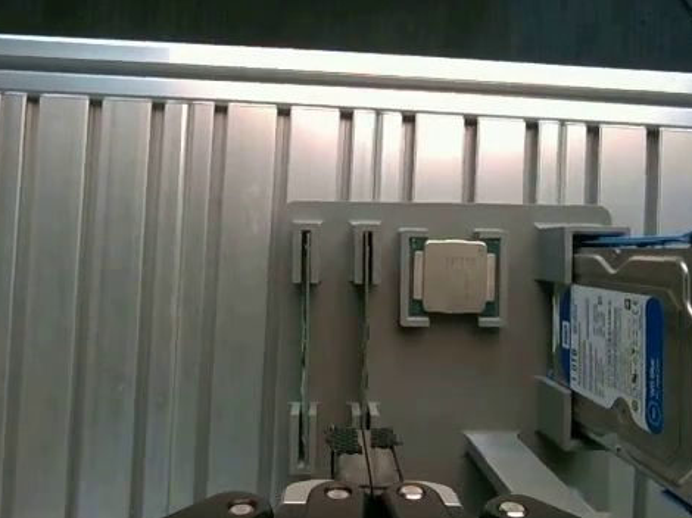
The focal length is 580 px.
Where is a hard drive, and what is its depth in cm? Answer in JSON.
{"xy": [669, 392], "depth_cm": 23.7}
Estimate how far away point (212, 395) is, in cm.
35.9
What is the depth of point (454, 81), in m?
0.37
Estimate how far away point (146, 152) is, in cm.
36.5
